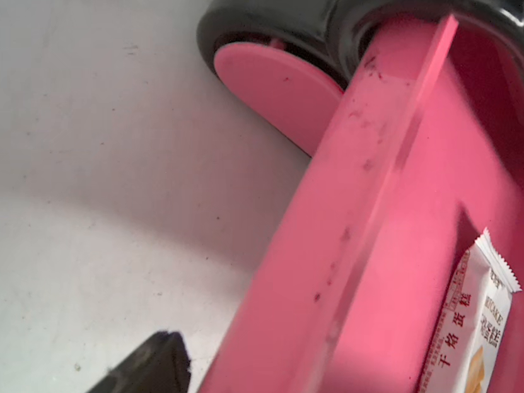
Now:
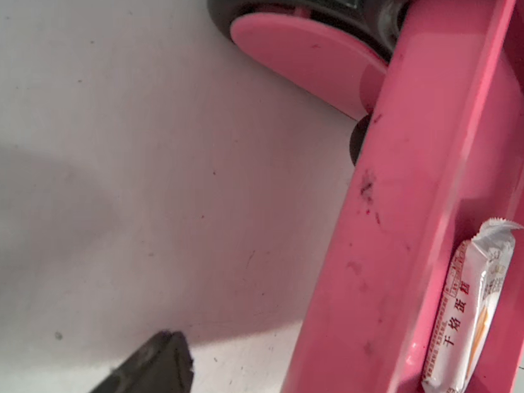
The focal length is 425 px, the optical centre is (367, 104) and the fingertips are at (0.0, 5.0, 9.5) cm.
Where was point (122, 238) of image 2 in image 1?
[134, 279]
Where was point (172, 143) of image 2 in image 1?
[179, 193]
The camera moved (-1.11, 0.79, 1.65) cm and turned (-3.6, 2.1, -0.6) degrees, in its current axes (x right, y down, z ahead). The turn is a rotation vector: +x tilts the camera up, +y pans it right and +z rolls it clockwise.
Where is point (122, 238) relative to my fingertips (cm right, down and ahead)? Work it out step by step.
Match in image 1: (134, 279)
Lens distortion: small, but non-square pixels can throw off triangulation
Depth ≈ 12.2 cm
Right of the camera ≈ -7.1 cm
Down from the camera ≈ 3.6 cm
Offset = (right, down, depth) - fingertips = (-7.1, 3.6, 12.2) - (0.0, 5.0, 9.5) = (-7.1, -1.4, 2.7) cm
If I closed now, would that point be between the fingertips? no
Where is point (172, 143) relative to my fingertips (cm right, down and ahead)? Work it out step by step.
Match in image 1: (179, 193)
Lens distortion: small, but non-square pixels can throw off triangulation
Depth ≈ 13.5 cm
Right of the camera = (x - centre x) * depth / focal length = (172 - 367) * 13.5 / 425 = -6.2 cm
Down from the camera = (y - centre y) * depth / focal length = (143 - 104) * 13.5 / 425 = 1.2 cm
Offset = (right, down, depth) - fingertips = (-6.2, 1.2, 13.5) - (0.0, 5.0, 9.5) = (-6.2, -3.8, 4.0) cm
If I closed now, would that point be between the fingertips? no
